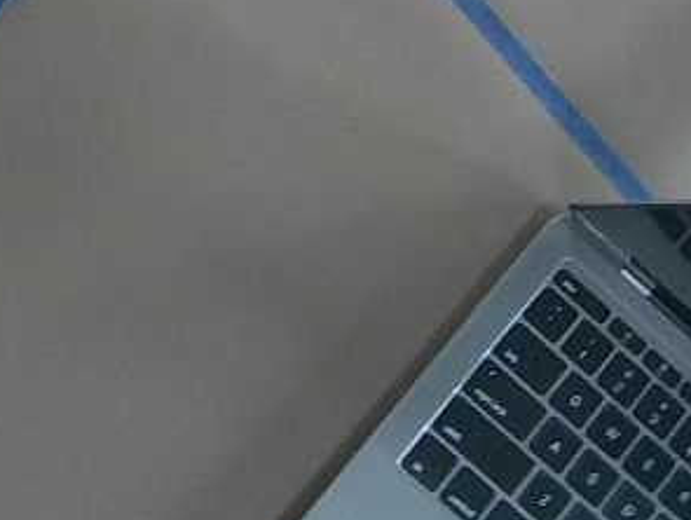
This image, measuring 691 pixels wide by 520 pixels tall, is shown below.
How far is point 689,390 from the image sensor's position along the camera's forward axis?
17.58 inches

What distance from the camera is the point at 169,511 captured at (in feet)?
1.35

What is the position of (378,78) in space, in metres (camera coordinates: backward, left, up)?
(-0.429, -0.013, 0.072)

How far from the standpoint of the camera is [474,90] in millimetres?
437

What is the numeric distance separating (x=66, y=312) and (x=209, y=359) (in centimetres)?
5.7

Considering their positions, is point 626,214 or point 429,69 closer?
point 626,214

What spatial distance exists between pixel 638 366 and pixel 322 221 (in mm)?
137

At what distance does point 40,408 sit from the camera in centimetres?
40.3

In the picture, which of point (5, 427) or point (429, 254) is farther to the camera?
point (429, 254)

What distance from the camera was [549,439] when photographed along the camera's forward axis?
43.6 cm

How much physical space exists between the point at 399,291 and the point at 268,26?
11.6cm

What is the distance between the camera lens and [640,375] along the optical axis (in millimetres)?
443

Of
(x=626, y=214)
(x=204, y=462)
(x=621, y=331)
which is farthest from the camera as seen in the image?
(x=621, y=331)

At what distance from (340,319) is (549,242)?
3.46 inches

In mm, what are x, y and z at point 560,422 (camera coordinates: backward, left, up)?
(-436, -83, -63)

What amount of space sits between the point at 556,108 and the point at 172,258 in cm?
16.5

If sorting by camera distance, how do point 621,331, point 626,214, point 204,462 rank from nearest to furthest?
point 626,214
point 204,462
point 621,331

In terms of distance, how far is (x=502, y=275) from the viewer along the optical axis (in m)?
0.43

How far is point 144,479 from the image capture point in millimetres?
410

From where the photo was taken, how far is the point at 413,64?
0.43 metres

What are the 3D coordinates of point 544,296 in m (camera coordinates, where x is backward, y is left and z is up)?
(-0.436, -0.077, -0.014)

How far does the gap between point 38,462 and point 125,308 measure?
0.07 m

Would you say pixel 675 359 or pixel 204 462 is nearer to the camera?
pixel 204 462
